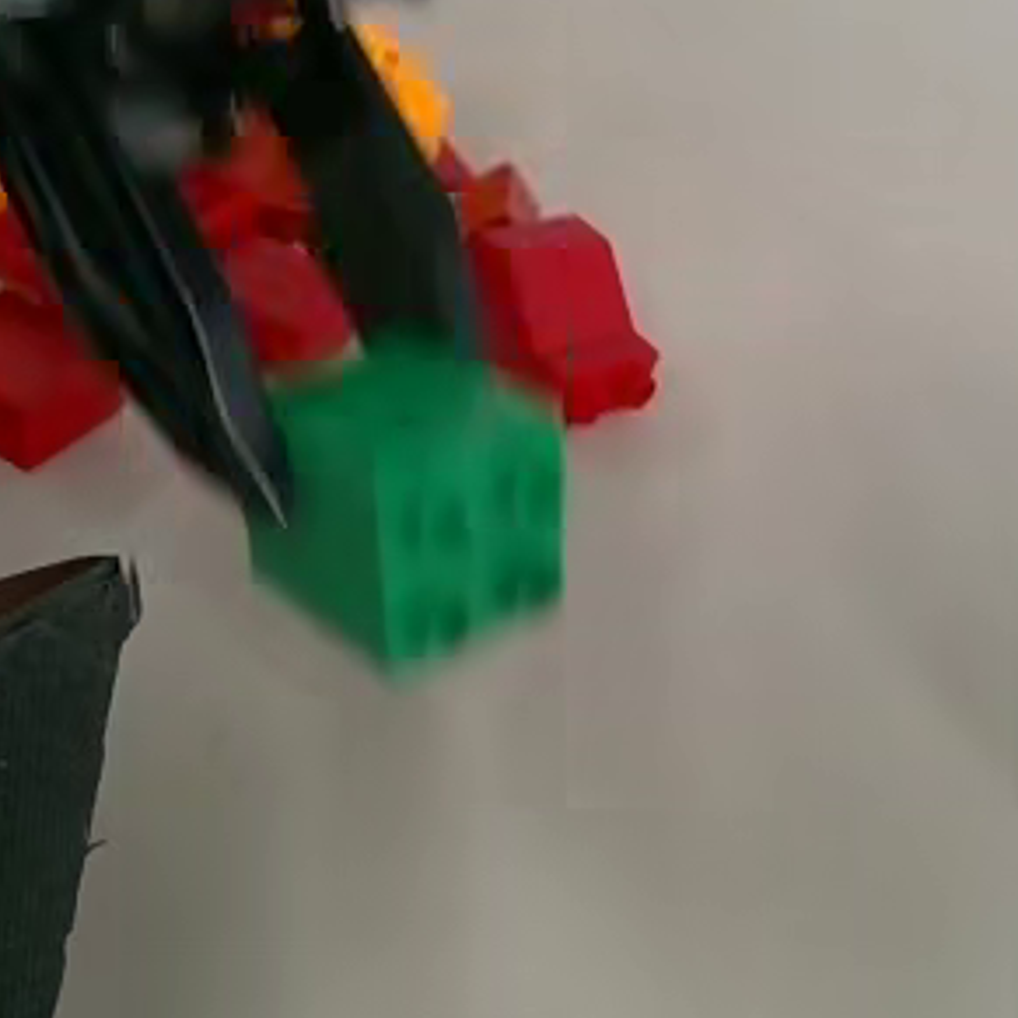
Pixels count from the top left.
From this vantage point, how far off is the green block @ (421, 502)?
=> 7.4 inches
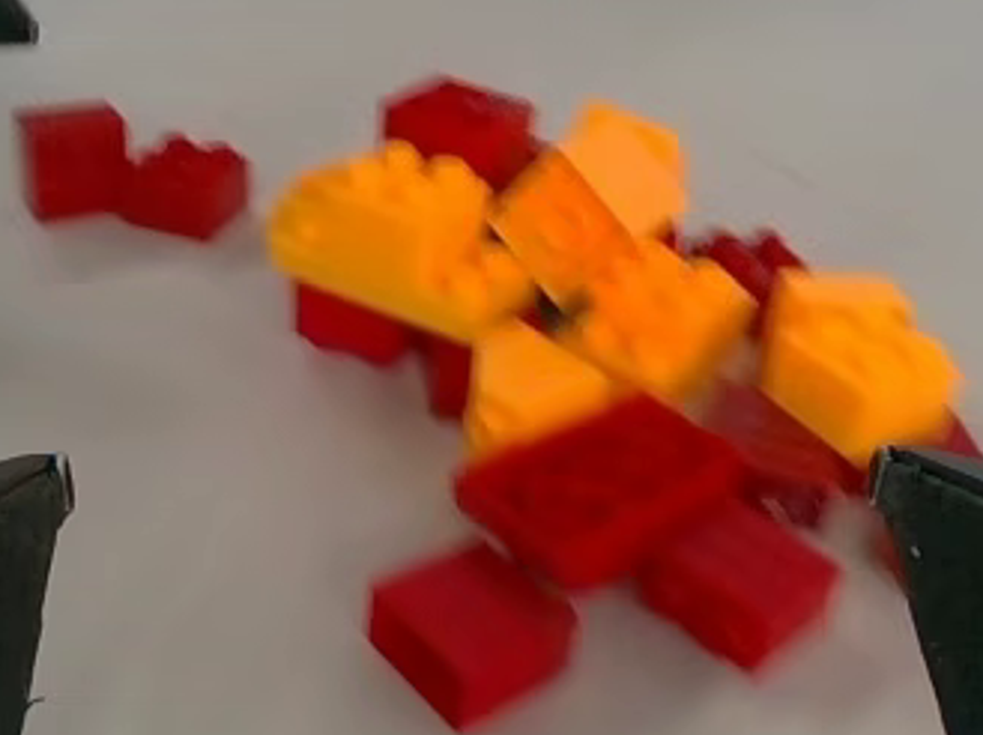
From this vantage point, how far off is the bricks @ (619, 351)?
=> 11.6 inches
